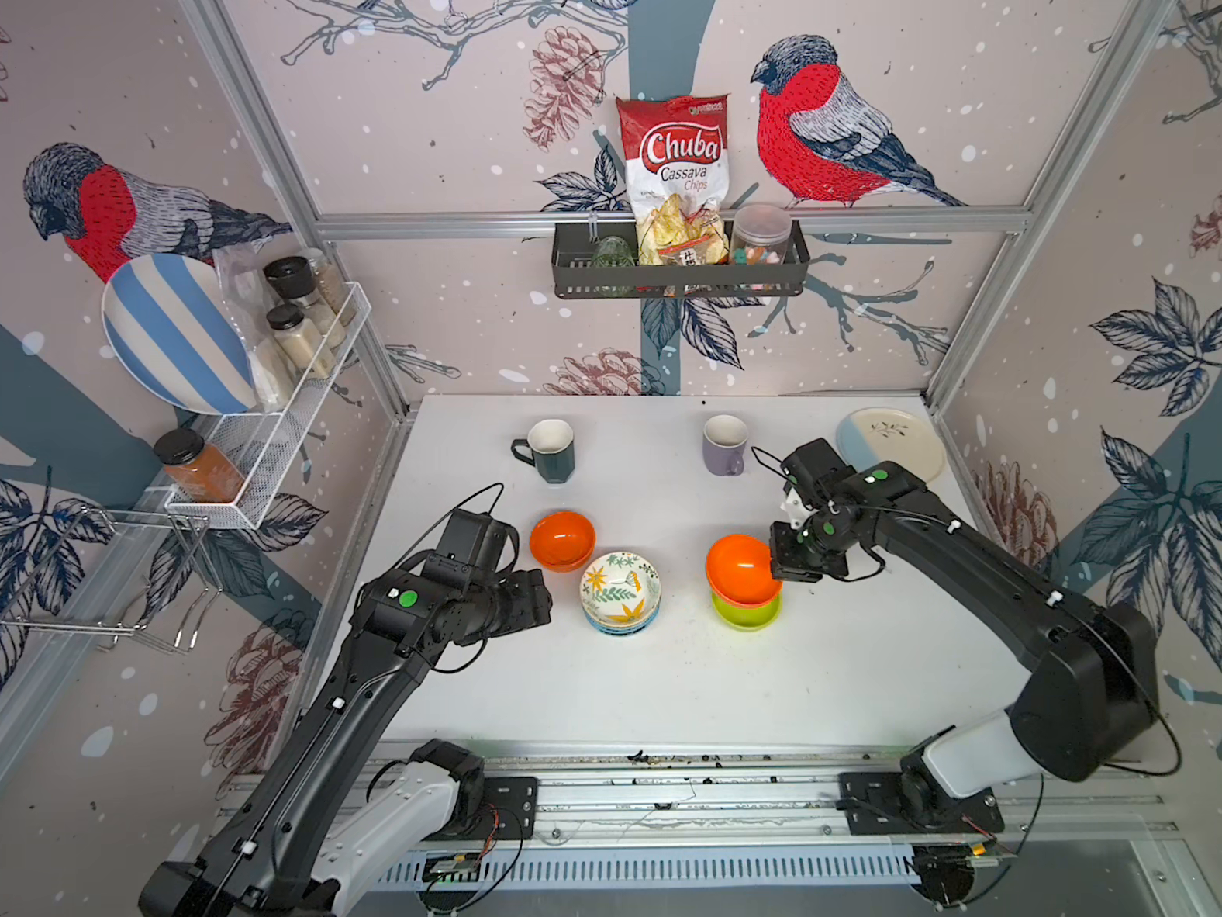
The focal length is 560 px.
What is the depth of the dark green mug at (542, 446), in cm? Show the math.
True size ≈ 10.6 cm
Opposite edges: (542, 418), (542, 475)
Size in the image = 475 - 418 = 57 px
Depth = focal length · true size / size in the image = 560 · 10.6 / 57 = 104.1 cm
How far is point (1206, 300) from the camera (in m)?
0.674
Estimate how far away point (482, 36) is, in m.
0.778
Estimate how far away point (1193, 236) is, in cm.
68.6
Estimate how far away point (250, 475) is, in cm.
65.4
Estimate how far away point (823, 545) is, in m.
0.683
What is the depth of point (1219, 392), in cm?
66.3
